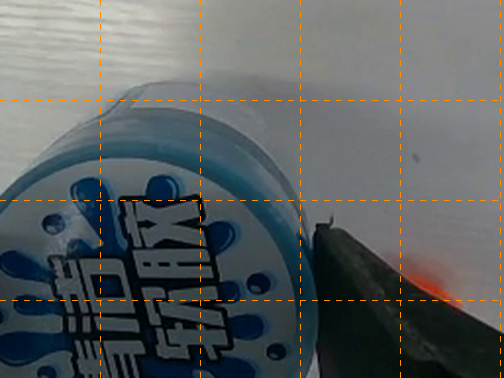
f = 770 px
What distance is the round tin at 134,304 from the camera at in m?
approximately 0.131 metres
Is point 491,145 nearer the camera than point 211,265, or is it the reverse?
point 211,265
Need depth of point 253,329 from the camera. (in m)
approximately 0.133 metres
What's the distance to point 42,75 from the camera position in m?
approximately 0.282 metres
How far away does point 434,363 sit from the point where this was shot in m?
approximately 0.083 metres
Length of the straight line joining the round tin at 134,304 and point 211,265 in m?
approximately 0.015 metres
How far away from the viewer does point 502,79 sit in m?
approximately 0.291 metres
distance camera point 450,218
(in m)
approximately 0.300 metres
